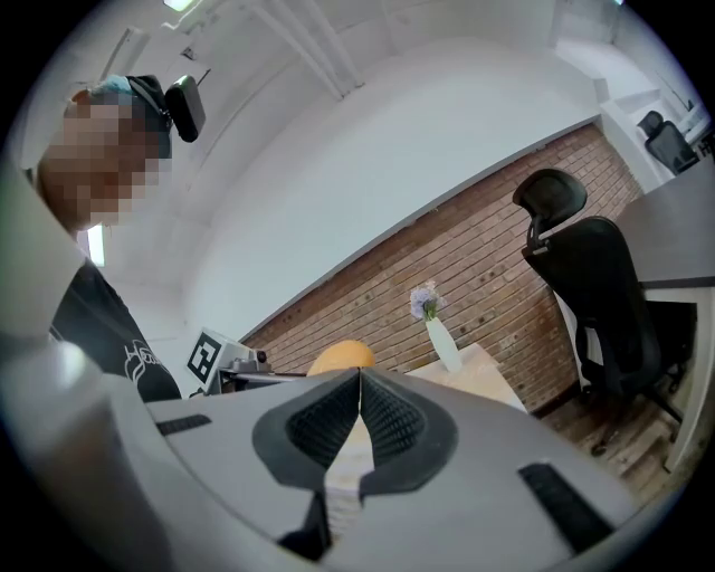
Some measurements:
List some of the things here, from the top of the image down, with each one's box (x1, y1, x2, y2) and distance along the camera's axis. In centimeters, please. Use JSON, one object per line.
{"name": "purple flower", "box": [410, 280, 446, 321], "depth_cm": 56.3}
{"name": "white vase", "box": [426, 317, 461, 373], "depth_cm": 55.5}

